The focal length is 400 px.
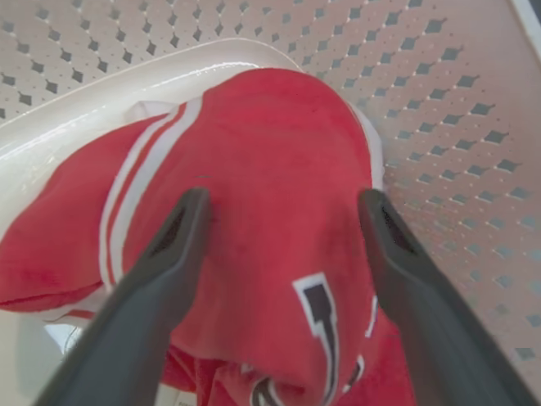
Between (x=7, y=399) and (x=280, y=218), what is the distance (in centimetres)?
17.3

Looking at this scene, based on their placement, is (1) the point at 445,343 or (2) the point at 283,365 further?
(2) the point at 283,365

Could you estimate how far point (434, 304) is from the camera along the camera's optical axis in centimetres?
6.7

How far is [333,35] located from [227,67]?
6.5cm

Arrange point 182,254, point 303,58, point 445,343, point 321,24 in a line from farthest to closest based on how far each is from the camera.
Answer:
point 303,58, point 321,24, point 182,254, point 445,343

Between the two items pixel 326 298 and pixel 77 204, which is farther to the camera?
pixel 77 204

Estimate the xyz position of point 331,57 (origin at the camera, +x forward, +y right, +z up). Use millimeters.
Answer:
(196, 31, 74)

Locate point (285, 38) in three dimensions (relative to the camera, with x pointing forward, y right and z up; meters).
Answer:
(0.201, 0.008, 0.086)

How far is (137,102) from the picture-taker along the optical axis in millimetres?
211

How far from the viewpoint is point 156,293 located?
0.248ft

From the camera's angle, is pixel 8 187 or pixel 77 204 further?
pixel 8 187

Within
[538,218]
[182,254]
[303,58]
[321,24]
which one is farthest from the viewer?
[303,58]

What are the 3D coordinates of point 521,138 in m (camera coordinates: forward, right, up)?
(0.142, 0.095, 0.024)

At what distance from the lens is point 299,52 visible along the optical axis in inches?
8.12

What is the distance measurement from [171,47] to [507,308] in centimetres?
19.7

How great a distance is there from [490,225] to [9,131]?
9.08 inches

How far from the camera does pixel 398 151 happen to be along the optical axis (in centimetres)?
20.5

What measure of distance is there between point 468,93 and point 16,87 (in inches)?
7.56

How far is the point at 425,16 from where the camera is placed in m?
0.145

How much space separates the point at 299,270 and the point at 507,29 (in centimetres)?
10.8

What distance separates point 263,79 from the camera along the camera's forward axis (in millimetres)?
172

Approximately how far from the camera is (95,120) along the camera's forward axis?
8.22 inches

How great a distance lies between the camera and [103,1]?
154 millimetres
